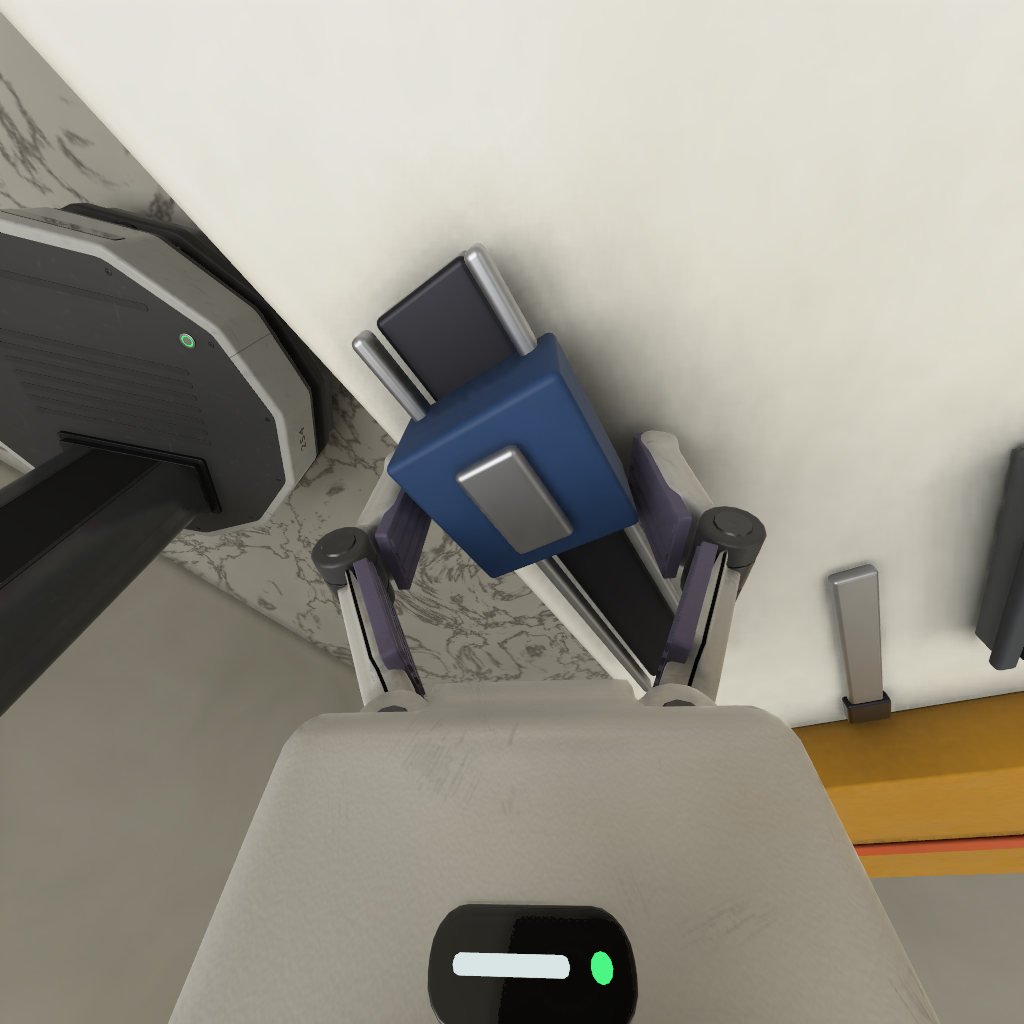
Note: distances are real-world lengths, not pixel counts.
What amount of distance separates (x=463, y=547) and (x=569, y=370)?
0.057 meters

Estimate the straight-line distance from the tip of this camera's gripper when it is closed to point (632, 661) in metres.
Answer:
0.123

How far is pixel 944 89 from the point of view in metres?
0.082

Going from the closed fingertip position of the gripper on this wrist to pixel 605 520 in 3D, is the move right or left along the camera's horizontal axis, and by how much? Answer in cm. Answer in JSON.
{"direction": "right", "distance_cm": 1.9}

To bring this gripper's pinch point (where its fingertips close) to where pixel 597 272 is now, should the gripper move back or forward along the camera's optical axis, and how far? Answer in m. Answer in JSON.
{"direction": "back", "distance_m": 0.030}

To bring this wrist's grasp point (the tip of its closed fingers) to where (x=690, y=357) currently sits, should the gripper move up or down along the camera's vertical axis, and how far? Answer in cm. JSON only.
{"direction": "up", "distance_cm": 3.7}

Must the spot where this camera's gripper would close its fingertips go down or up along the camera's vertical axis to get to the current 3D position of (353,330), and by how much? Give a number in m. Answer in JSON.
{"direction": "up", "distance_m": 0.044}

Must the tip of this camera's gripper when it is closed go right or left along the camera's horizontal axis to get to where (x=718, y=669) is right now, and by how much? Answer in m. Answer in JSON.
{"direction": "right", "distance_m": 0.034}

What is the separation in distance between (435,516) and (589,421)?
48 mm

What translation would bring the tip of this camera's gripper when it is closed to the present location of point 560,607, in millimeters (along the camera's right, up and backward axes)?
(20, -61, -70)

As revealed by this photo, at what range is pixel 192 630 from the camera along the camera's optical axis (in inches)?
50.35

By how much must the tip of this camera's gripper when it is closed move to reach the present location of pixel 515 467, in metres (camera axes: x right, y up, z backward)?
(-0.005, 0.000, 0.044)

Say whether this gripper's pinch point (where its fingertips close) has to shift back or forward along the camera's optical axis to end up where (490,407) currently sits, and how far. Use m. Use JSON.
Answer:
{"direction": "back", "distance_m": 0.048}

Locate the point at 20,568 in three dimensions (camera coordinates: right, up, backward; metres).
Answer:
(-0.641, -0.074, -0.509)

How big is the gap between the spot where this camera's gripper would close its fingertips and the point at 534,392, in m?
0.054

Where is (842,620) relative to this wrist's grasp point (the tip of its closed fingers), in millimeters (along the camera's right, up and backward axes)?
(158, -64, -58)

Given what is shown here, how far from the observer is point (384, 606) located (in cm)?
8.9

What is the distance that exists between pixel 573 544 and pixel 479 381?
0.172 feet

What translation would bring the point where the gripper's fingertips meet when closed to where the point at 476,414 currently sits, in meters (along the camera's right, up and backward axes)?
(-0.014, 0.012, 0.047)

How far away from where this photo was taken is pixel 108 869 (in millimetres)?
945
